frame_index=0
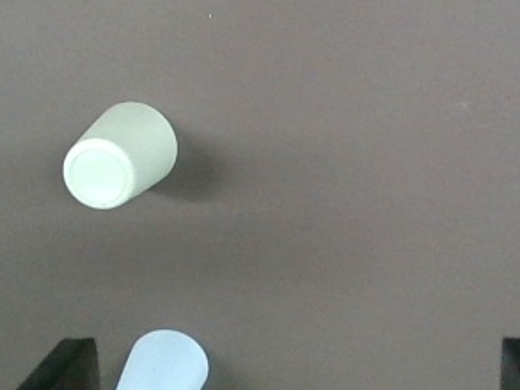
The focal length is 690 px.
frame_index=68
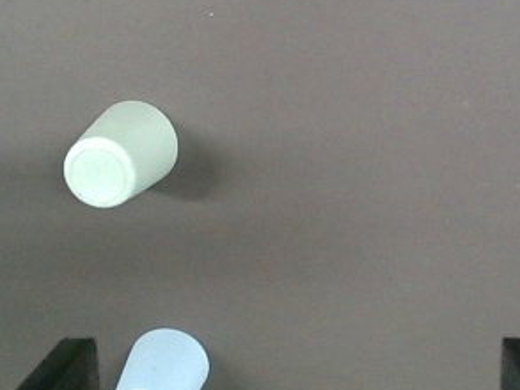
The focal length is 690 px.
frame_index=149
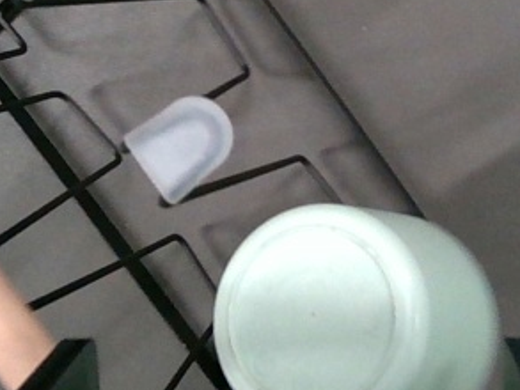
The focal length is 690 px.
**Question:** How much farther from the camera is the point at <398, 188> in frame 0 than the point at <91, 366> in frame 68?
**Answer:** 42.8 cm.

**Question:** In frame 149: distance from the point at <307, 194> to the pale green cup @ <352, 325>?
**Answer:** 16.6 cm.

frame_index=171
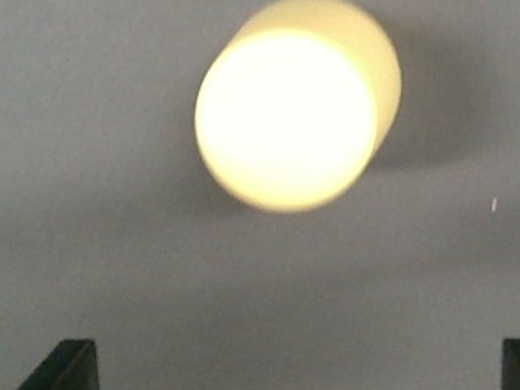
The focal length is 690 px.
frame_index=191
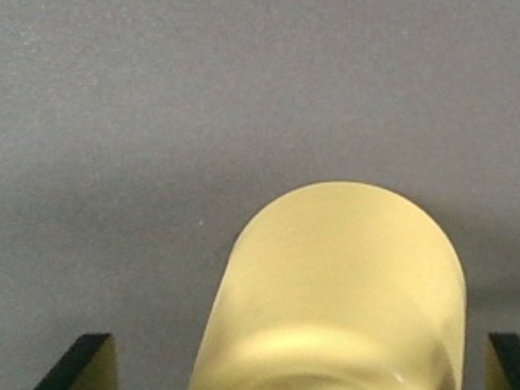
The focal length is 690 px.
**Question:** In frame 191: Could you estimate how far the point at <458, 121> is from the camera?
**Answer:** 19.9 cm.

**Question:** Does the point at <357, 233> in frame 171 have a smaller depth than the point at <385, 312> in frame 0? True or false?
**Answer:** True.

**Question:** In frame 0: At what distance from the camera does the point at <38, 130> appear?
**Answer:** 62.1 cm.

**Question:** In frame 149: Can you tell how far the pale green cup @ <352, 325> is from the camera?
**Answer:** 16.3 cm.

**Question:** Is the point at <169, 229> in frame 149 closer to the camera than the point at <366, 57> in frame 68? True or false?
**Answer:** True.

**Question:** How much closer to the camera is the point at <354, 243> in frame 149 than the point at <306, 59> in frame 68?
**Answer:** 39.7 cm.

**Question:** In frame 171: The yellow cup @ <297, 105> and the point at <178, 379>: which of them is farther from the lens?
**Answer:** The point at <178, 379>.

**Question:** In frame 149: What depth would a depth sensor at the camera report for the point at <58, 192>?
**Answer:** 35.2 cm.

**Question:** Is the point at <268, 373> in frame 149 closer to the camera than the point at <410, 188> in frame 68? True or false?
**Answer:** True.

